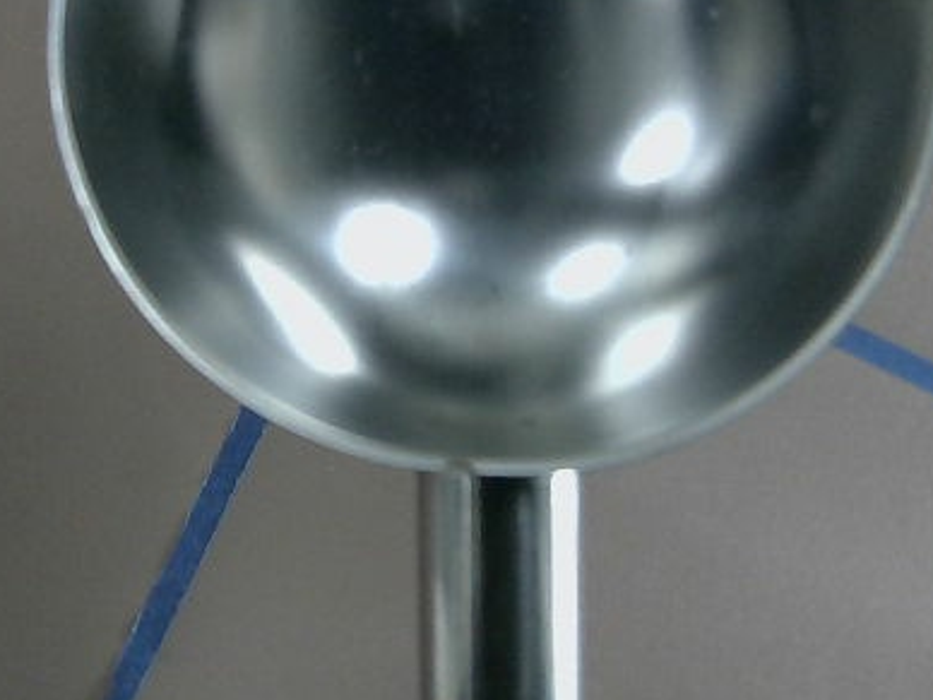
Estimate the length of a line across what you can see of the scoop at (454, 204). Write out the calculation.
Real size ≈ 11.2 cm
Endpoints: (80, 204), (912, 204)
Apparent size = 912 - 80 = 832 px
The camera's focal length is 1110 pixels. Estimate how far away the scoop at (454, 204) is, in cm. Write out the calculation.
Depth = focal length * real size / apparent size = 1110 * 11.2 / 832 = 14.9 cm
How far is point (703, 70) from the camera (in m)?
0.151
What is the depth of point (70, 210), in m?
0.353
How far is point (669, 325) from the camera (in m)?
0.143
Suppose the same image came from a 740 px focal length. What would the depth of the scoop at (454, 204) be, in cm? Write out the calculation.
Depth = focal length * real size / apparent size = 740 * 11.2 / 832 = 10.0 cm
